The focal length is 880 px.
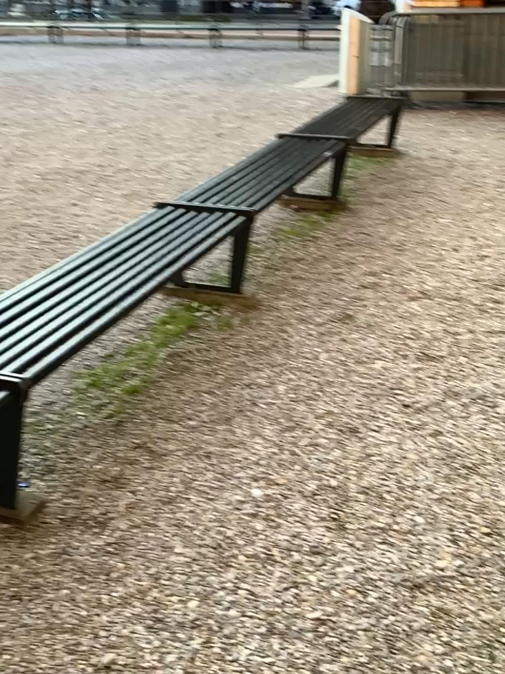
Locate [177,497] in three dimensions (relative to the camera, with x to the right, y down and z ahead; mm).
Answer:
(-241, 515, 2853)

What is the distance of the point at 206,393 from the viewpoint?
3.52 metres

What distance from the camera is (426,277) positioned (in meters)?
4.79

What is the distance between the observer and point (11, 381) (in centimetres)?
267

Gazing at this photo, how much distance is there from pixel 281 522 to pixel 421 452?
2.14 feet

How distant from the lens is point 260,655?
2.21 metres

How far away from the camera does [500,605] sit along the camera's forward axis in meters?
2.39

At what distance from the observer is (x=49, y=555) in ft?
8.47

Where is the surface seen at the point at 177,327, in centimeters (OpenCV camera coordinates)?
(-35, -4, 414)

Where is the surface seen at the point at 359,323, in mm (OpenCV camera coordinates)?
(511, -64, 4185)

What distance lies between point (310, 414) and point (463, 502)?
2.38ft

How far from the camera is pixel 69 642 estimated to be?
2247 millimetres

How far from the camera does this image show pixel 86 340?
4.01 m

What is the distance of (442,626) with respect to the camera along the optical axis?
91.2 inches
